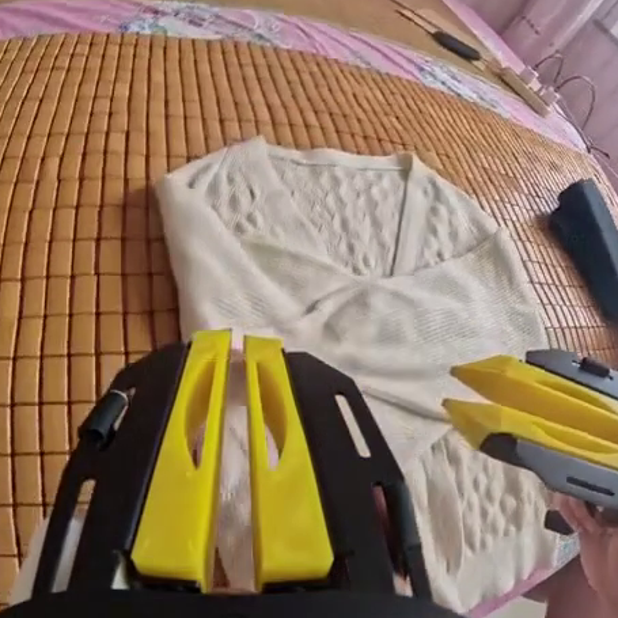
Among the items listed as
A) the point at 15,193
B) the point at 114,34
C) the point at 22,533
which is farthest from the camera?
the point at 114,34

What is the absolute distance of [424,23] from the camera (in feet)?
3.421

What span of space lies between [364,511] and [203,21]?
85.1 centimetres

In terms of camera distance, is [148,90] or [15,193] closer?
[15,193]

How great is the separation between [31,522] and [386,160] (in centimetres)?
62.0

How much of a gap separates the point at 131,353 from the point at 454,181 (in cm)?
57.8

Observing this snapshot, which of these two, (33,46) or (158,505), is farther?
(33,46)

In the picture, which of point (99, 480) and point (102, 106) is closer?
point (99, 480)

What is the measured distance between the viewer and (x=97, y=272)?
33.1 centimetres

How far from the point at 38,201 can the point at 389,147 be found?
20.24 inches

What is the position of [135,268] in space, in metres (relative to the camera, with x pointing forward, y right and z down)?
(0.346, -0.168, -0.042)

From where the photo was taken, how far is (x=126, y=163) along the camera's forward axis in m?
0.395

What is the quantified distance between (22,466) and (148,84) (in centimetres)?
52.4

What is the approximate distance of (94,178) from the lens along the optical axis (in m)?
0.370

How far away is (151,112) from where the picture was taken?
449 mm

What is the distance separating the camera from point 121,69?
0.473 meters

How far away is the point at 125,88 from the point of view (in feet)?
1.491

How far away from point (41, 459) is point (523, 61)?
234.9cm

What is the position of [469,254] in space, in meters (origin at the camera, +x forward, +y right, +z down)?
(0.531, 0.233, -0.079)

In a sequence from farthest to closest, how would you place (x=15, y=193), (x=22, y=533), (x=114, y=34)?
(x=114, y=34)
(x=15, y=193)
(x=22, y=533)

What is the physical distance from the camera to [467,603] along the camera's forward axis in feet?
1.029

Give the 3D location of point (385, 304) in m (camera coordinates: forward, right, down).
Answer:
(0.414, 0.083, -0.005)

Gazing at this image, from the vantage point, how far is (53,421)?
0.838ft
